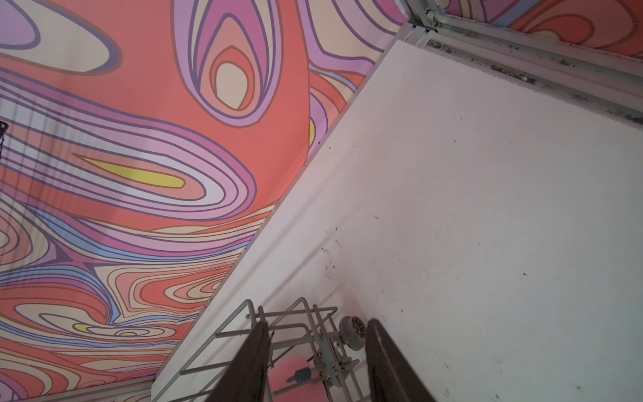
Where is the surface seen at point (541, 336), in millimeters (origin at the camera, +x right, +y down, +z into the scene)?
(179, 103, 203)

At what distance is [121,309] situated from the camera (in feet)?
1.818

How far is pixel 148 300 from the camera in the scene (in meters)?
0.572

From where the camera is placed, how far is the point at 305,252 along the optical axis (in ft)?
1.360

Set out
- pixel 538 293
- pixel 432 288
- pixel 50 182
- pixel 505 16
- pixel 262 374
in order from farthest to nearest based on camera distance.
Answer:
pixel 50 182
pixel 505 16
pixel 432 288
pixel 538 293
pixel 262 374

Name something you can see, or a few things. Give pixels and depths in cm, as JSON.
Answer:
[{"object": "table", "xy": [501, 206], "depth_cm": 24.0}]

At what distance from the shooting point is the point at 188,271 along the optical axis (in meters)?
0.566

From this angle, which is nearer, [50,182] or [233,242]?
[50,182]

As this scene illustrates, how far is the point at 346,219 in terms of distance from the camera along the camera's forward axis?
0.369 meters

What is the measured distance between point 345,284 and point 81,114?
425 mm

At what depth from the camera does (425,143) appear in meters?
0.310

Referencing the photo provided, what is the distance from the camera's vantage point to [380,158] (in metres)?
0.354

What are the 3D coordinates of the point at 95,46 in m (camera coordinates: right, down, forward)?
(-0.274, -0.176, 0.274)

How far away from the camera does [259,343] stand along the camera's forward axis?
0.260ft

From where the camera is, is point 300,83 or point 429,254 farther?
point 300,83

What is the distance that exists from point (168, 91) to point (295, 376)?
1.226 feet

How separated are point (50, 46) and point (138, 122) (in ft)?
0.357

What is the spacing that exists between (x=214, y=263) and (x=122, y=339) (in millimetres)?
340
